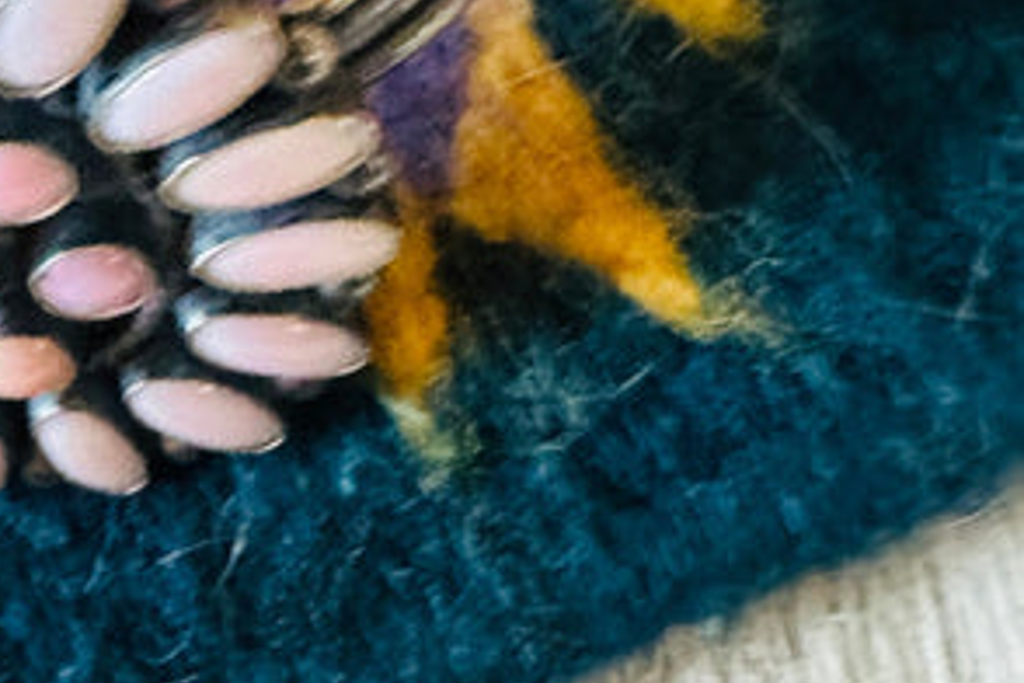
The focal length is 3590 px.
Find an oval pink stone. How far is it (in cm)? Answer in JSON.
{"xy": [273, 165], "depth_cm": 21.3}
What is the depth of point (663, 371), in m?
0.235
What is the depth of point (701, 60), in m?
0.244
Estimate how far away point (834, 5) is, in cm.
24.1
